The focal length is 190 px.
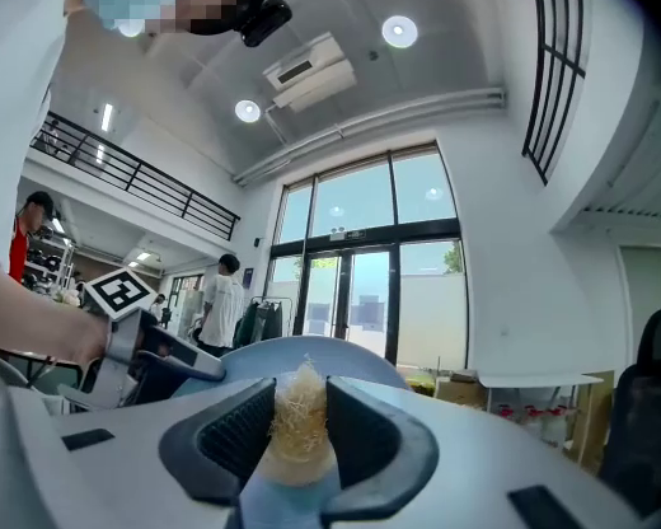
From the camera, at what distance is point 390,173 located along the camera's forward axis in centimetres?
327.2

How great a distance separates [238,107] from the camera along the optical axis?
9.412 ft

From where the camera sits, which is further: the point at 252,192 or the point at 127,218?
the point at 252,192

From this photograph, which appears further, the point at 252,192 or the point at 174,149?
the point at 252,192

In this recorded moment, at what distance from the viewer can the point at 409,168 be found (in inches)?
125.14

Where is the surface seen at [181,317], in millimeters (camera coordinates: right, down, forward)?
(-3411, 1177, 3493)

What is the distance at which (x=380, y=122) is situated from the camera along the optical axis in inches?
122.40

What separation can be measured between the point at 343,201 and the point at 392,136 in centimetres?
151.6

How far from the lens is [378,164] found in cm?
350.1

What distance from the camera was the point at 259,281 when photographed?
3.564 m

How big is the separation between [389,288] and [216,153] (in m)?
4.867

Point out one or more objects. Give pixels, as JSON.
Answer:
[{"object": "sponge", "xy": [300, 425]}, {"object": "plate", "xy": [342, 357]}]

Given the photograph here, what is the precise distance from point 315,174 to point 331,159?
52.1 cm

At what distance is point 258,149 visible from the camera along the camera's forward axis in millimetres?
4456

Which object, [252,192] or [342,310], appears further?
[252,192]

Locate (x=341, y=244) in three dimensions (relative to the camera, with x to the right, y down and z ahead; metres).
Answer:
(0.181, -0.327, 3.187)

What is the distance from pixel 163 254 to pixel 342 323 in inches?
209.09

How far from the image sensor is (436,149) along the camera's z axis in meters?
3.030
